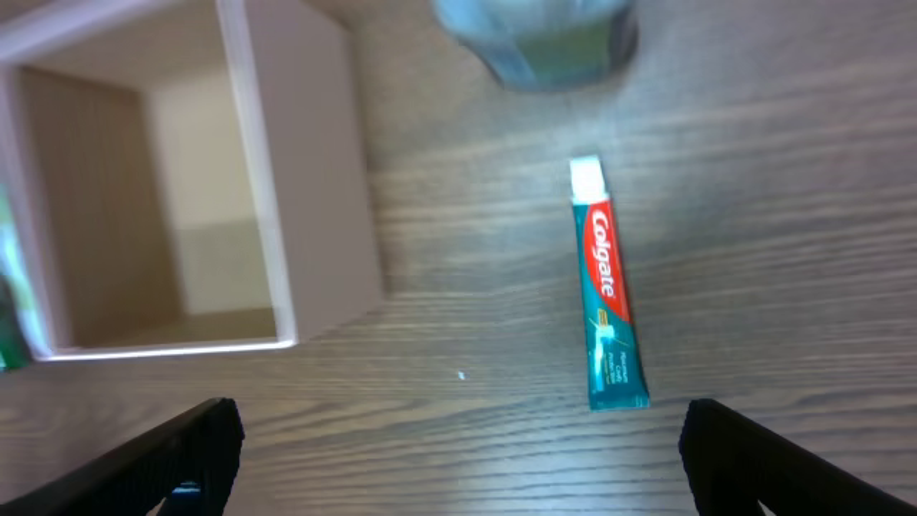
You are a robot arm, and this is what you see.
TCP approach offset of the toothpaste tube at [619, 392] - 13.3 cm.
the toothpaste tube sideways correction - Right 9.1 cm.
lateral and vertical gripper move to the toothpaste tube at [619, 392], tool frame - Right 9.1 cm, down 10.5 cm.
